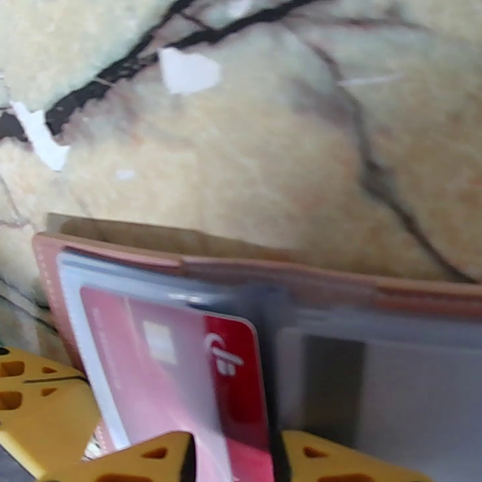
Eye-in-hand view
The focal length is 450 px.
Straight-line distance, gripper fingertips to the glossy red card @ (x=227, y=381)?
0.9 cm

